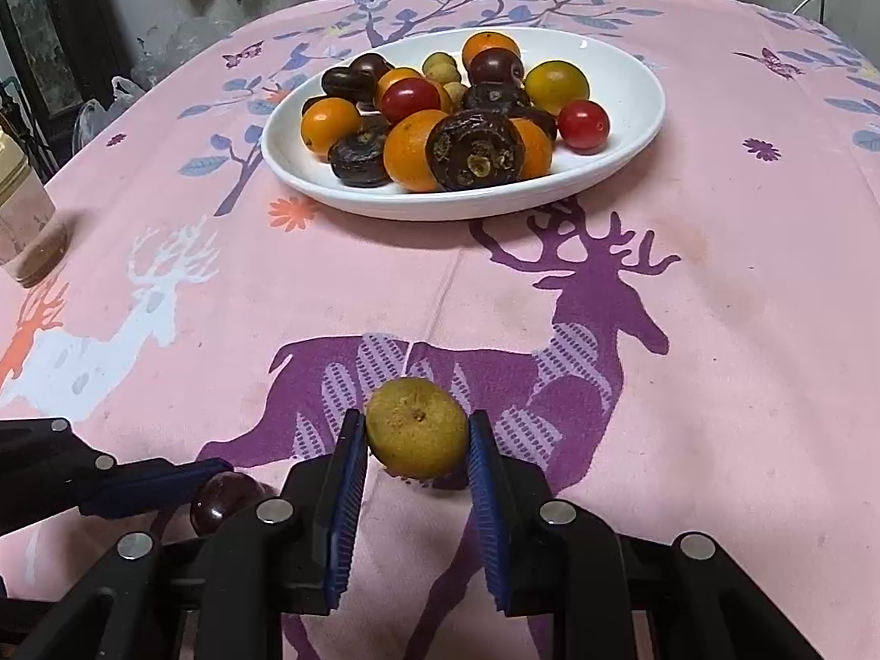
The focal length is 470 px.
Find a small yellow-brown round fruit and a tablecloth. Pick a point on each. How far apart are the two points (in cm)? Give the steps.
Small yellow-brown round fruit: at (417, 427), depth ~ 11.0 cm
Tablecloth: at (757, 321), depth ~ 15.7 cm
Gap across the image ~ 14.2 cm
Depth gap = 15.7 - 11.0 = 4.7 cm
Straight-line distance = sqrt(gap across the image**2 + depth gap**2) = sqrt(14.2**2 + 4.7**2) = 15.0 cm
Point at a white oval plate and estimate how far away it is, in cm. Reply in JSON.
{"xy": [628, 93], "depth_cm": 25.8}
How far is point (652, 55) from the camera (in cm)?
33.0
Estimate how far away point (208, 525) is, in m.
0.13
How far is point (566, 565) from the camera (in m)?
0.07
